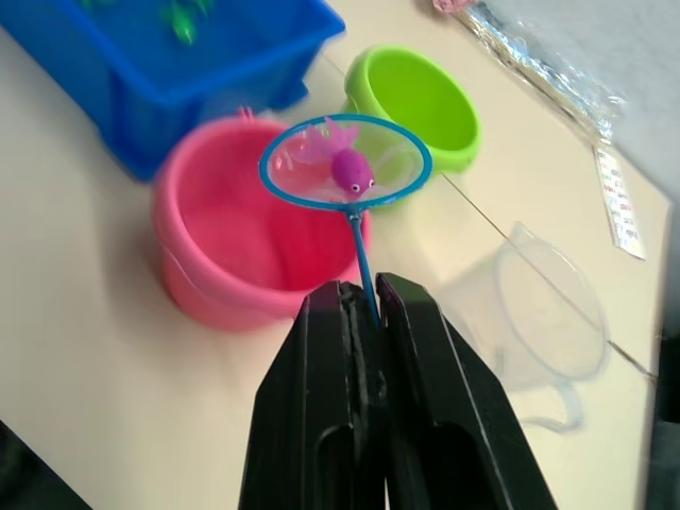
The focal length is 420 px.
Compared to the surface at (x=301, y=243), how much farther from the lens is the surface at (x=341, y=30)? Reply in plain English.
Around 0.054 m, I think.

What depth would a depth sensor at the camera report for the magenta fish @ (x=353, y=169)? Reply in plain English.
That's 0.180 m.

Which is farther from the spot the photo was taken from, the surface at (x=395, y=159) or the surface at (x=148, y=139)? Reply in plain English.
The surface at (x=148, y=139), by depth.

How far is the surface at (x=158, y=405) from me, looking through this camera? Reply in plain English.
0.236 m.

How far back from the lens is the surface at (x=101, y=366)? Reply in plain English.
It's about 0.231 m away.

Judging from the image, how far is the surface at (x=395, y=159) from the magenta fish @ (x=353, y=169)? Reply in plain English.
roughly 0.020 m

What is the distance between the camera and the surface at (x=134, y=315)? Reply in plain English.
It's 0.252 m away.

